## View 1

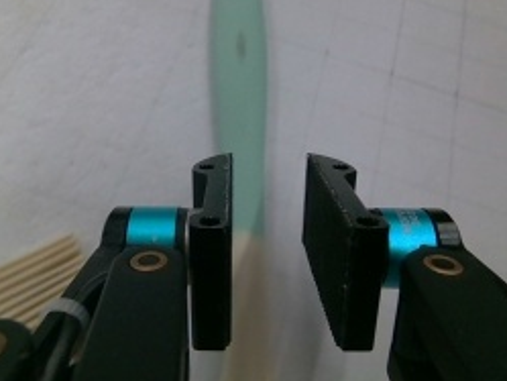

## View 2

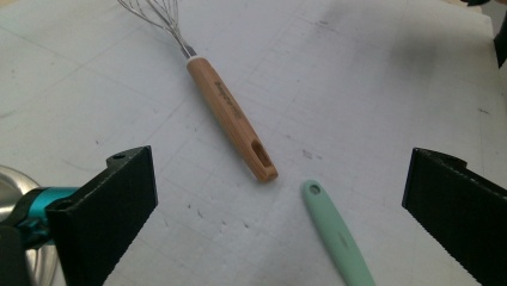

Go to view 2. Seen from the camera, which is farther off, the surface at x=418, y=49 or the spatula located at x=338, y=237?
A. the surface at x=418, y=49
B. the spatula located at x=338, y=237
A.
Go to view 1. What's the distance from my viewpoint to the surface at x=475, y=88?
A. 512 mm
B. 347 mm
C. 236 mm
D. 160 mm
D.
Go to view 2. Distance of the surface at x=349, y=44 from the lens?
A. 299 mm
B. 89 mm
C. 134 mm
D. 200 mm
A.
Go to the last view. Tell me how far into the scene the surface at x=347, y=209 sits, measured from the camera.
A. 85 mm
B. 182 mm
B.
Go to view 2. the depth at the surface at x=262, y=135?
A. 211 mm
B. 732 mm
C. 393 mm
A.
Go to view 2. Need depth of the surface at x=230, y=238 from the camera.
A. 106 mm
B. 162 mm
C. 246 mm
B.
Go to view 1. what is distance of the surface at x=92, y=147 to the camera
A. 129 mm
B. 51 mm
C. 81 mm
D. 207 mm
A.
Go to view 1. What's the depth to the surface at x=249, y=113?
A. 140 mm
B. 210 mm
A.
